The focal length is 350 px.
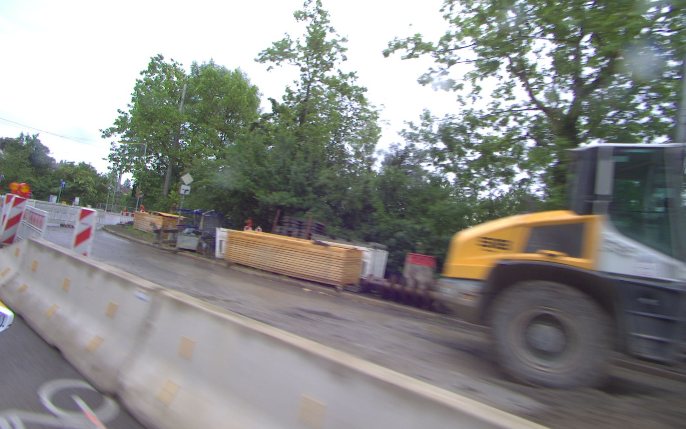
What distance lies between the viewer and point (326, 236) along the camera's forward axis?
42.3ft

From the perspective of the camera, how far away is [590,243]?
4431 millimetres

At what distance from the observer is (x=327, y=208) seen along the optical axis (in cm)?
1261

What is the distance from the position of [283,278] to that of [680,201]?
27.5ft

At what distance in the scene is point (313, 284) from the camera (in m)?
9.78

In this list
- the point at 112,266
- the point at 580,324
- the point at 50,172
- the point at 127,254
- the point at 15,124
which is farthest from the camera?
the point at 50,172

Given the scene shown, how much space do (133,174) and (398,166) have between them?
2151 cm

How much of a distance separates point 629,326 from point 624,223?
1.29m

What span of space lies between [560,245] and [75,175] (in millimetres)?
58714

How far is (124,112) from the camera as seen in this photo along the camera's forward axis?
89.4ft

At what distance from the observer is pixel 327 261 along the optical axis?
31.8 feet

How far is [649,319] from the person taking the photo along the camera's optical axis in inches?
149

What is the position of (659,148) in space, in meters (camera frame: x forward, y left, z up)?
(4.21, -3.76, 0.87)

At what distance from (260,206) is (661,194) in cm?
1181

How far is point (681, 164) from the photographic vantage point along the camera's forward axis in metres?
3.99

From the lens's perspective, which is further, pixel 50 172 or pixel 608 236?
pixel 50 172

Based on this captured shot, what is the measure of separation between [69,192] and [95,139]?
101 ft

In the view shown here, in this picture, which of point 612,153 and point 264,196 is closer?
point 612,153

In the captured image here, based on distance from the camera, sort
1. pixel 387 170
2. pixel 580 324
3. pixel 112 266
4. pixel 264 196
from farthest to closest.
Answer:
pixel 387 170 > pixel 264 196 > pixel 112 266 > pixel 580 324

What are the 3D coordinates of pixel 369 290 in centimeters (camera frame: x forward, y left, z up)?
(927, -66, -167)

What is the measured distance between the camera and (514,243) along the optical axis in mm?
4856

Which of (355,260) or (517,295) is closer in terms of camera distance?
(517,295)

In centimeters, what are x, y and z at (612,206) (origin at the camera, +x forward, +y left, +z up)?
(435, -330, 21)
